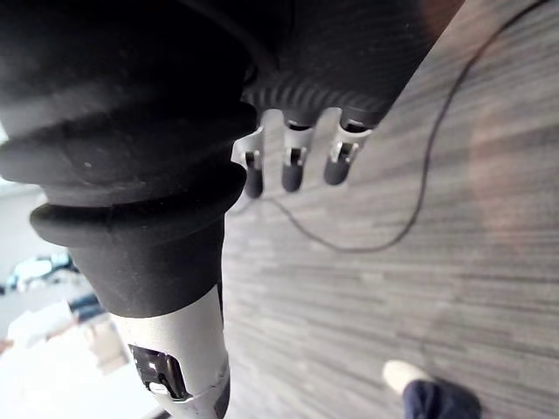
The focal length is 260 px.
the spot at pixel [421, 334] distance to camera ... 73.1 centimetres.
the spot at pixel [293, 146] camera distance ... 17.1 centimetres.
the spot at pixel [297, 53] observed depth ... 6.1 centimetres.
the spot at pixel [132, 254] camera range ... 6.1 centimetres.
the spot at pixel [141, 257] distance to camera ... 6.2 centimetres.
